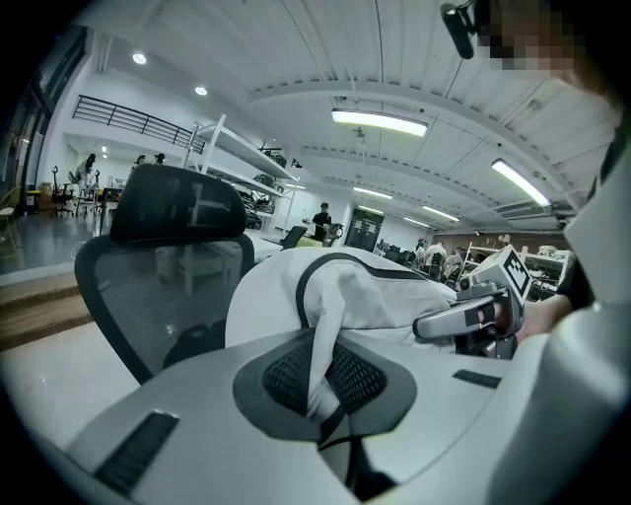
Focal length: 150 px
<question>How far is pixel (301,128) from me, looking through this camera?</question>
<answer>100.4 inches or so.</answer>
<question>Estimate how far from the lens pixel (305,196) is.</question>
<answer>201.9 inches or so.</answer>
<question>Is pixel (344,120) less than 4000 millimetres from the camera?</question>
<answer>yes</answer>
